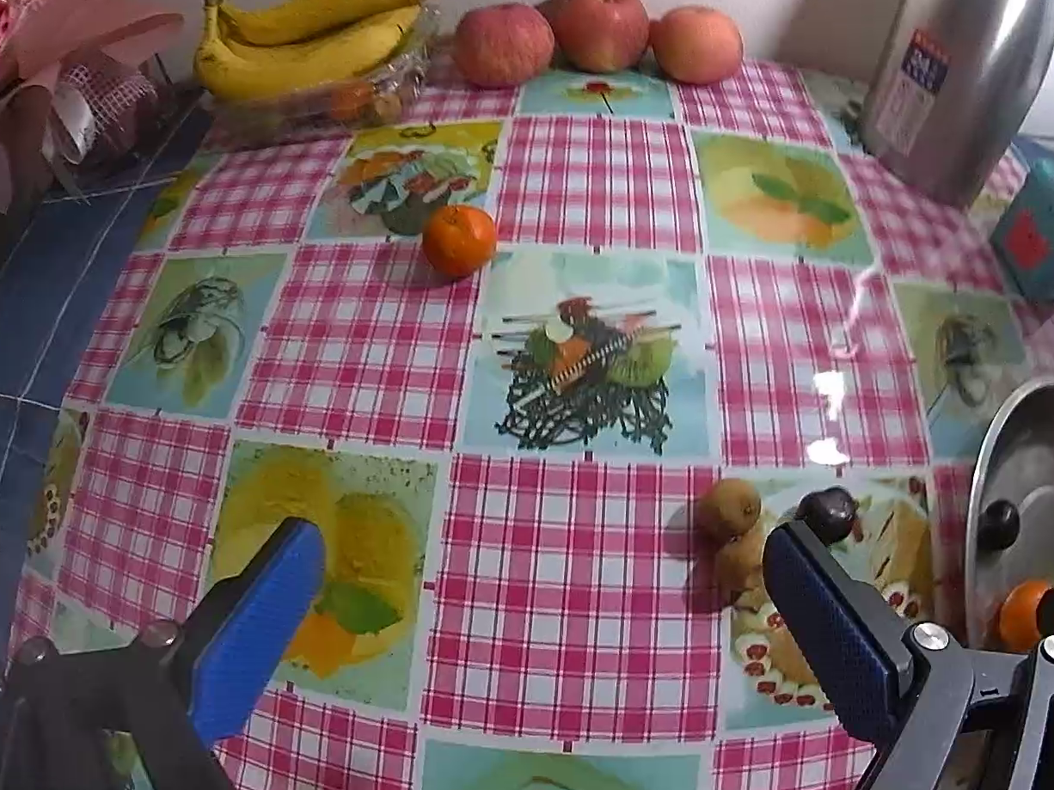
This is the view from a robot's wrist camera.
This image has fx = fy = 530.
1. Which of the brown fruit at (728, 507) or the steel kettle could be slid right, as the camera sees it, without getting any closer to the other?
the steel kettle
2. To get the steel kettle out of the picture by the longest sideways route, do I slide it left or right?
left
3. Answer true or false: the tangerine at (461, 235) is to the left of the brown fruit at (728, 507).
true
4. Moving your eyes downward from the top of the picture, which do you hit first: the steel kettle or the brown fruit at (728, 507)?
the steel kettle
